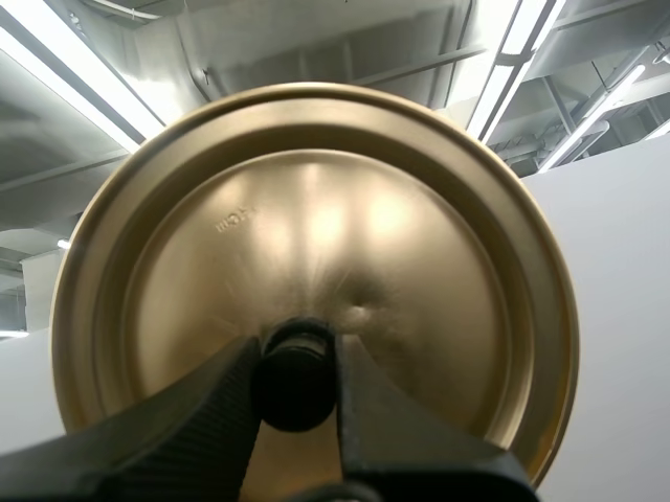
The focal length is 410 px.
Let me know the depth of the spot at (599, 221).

0.48 meters

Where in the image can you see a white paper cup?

white paper cup not found

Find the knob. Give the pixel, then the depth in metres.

(295, 378), 0.11 meters

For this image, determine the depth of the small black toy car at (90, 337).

not in frame

